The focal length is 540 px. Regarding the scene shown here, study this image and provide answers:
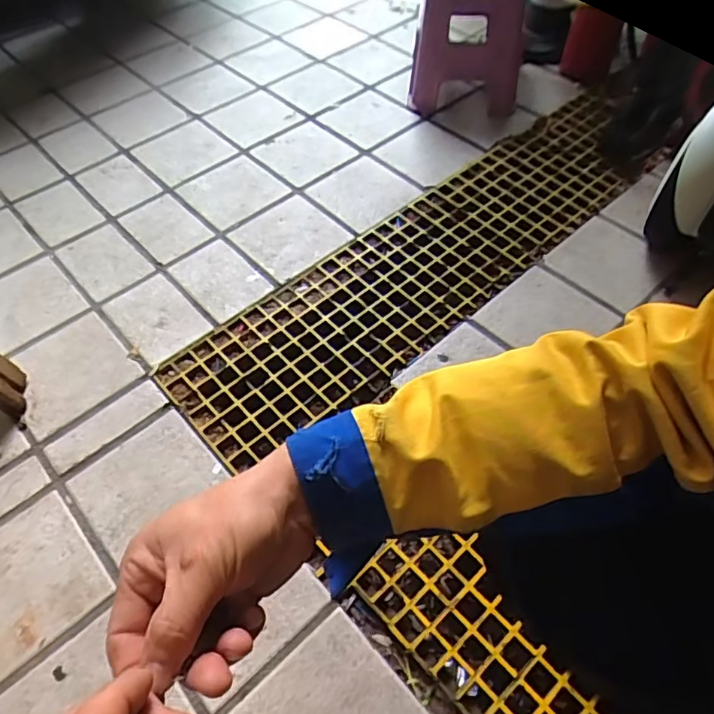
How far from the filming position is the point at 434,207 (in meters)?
1.21

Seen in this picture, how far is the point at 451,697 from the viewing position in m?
0.69

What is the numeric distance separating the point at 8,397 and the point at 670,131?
4.946 ft

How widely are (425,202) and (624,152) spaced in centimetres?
51.3

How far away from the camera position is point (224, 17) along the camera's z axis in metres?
1.83

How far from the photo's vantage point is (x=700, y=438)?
310mm

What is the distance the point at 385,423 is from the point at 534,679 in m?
0.54

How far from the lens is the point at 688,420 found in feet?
1.02

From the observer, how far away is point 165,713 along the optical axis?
0.811 feet

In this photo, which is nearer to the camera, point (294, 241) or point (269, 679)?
point (269, 679)

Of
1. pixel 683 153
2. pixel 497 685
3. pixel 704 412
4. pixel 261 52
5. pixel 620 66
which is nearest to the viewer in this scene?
pixel 704 412

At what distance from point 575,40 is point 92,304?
1437 mm

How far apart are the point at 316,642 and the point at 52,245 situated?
3.285 ft

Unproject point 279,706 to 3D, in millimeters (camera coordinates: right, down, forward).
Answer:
(-96, 430, 669)

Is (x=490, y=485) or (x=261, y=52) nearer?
(x=490, y=485)

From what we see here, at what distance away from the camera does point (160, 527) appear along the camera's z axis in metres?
0.31

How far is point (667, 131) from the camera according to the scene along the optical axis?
1.30 metres

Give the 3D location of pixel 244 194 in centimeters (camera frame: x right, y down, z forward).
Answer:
(-26.3, -38.0, 127.3)

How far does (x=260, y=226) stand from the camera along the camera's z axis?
1208 millimetres

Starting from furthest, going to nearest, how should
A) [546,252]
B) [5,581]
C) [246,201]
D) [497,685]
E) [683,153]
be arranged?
[246,201], [546,252], [683,153], [5,581], [497,685]

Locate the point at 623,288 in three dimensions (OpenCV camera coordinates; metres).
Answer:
(0.530, -0.137, 1.082)

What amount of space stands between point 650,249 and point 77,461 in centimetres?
113.5
